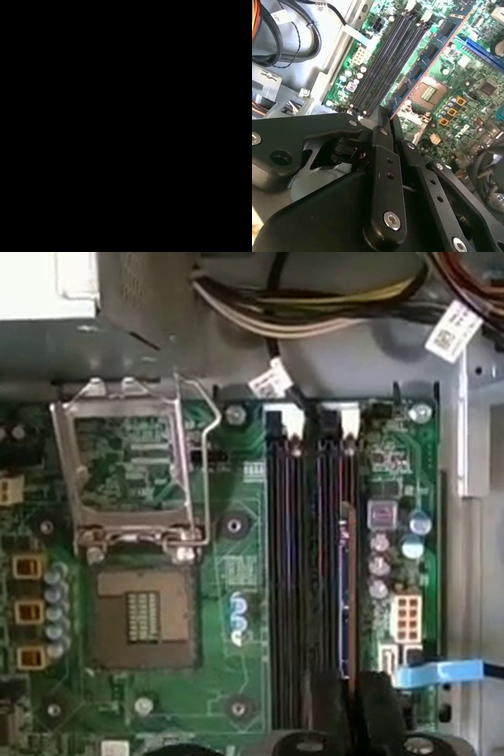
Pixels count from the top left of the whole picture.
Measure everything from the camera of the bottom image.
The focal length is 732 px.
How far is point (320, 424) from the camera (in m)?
0.27
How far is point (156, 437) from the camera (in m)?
0.29
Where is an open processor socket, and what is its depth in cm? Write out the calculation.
Position in the image: (142, 607)
Edge pixels: (90, 619), (196, 616)
Apparent span = √((196 - 90)² + (619 - 616)²) = 106 px
Real span ≈ 4.2 cm
Distance from the camera = focal length · real span / apparent span = 732 · 4.2 / 106 = 29.0 cm
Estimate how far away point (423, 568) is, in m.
0.29
